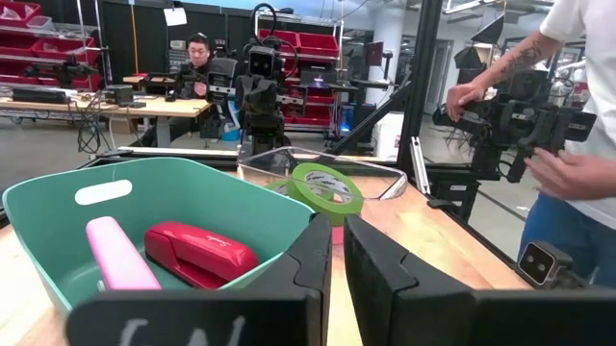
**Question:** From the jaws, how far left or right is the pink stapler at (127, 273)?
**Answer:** Left by 6.5 inches

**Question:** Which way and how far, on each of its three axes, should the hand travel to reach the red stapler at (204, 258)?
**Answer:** Left by 4.9 inches, down by 5.5 inches and forward by 7.2 inches

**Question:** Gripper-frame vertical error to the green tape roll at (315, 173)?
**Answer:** Down by 4.6 inches

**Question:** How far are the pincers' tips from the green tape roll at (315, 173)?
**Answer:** Around 16.0 inches

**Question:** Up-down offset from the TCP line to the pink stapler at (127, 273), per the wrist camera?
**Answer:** Down by 4.4 inches

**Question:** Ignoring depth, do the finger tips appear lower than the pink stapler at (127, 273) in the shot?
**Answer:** No

